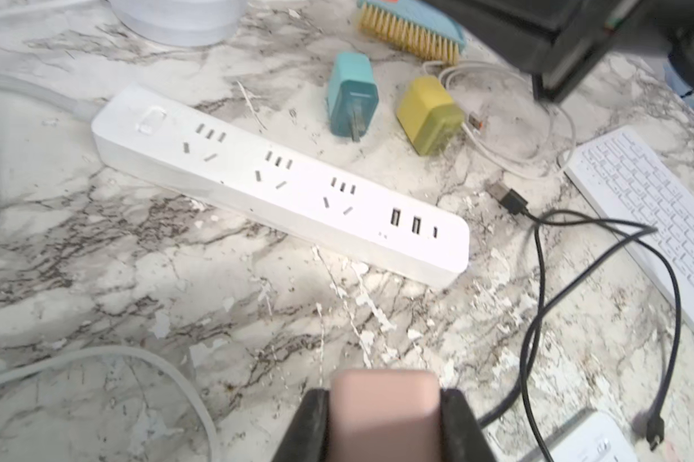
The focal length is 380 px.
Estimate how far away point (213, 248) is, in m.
0.213
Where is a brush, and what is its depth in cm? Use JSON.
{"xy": [411, 22], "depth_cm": 39.3}
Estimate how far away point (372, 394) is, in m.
0.078
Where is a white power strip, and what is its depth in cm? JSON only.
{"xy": [280, 185], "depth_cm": 21.9}
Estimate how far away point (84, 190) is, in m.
0.206
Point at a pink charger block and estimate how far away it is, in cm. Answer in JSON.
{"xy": [381, 437], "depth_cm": 7.4}
